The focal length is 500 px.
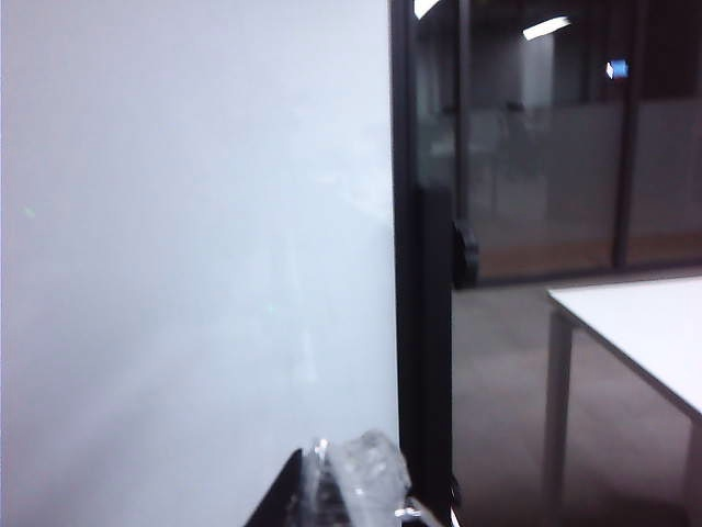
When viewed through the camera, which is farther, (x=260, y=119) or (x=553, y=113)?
(x=553, y=113)

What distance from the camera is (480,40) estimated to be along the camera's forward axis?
8.972ft

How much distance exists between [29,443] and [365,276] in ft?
0.82

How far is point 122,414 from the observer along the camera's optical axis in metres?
0.34

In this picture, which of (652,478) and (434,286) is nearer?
(434,286)

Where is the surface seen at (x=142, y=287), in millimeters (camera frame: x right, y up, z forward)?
(-138, -16, 321)

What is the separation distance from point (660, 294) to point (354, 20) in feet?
3.50

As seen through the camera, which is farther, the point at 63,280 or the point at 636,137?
the point at 636,137

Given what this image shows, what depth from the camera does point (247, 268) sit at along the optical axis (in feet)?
1.08

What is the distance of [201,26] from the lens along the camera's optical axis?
29.3 centimetres

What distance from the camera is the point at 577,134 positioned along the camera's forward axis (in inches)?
113.10

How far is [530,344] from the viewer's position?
7.875 feet

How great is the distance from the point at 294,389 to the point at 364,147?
0.18 meters

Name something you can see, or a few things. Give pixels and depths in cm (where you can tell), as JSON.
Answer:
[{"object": "whiteboard", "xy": [199, 220], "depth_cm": 31.6}, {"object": "glass partition", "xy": [548, 165]}]

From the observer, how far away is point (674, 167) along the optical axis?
288.8 cm

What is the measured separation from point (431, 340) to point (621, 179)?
10.001 ft

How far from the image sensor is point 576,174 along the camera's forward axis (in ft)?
9.63

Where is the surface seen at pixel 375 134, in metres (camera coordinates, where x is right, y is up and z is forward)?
(0.012, 0.082, 0.322)
